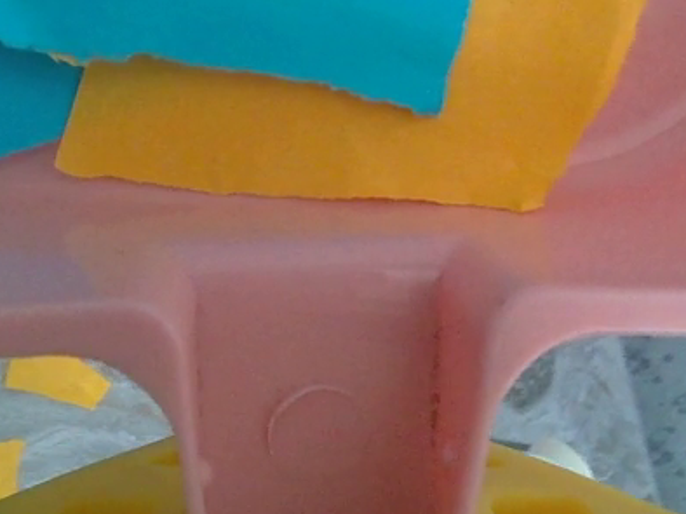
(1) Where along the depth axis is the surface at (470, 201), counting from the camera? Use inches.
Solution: About 3.0 inches from the camera.
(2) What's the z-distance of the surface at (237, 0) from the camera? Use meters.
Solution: I'd estimate 0.070 meters.
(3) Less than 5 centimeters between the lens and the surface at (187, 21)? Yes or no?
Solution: No.
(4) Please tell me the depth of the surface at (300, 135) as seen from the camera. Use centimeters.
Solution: Approximately 7.4 centimeters.
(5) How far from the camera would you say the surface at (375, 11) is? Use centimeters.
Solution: The camera is 7.1 centimeters from the surface at (375, 11).
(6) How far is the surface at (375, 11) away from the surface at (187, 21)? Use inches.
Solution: I get 0.8 inches.
